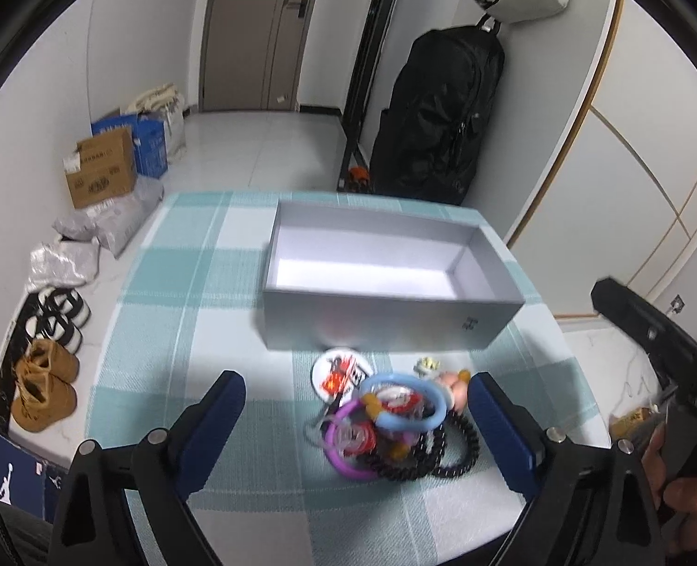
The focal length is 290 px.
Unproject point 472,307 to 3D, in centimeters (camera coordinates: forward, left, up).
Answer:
(17.7, -8.2, -1.5)

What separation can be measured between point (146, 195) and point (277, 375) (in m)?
1.06

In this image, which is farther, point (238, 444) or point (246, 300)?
point (246, 300)

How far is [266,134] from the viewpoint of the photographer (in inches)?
64.21

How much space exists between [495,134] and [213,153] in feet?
4.67

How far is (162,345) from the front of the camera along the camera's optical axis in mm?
173

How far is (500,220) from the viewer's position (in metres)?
0.47

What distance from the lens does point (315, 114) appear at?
215.4 cm

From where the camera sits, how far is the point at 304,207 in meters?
0.22

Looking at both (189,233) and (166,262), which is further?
(189,233)

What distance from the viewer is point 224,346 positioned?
18.7 cm

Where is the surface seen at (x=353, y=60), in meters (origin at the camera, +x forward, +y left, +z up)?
(1.822, -0.029, 1.828)

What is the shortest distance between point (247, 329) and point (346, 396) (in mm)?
87

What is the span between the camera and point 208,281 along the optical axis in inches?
8.78

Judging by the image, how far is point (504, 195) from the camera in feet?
1.50

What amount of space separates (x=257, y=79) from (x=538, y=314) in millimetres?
2520

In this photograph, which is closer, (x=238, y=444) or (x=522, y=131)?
(x=238, y=444)
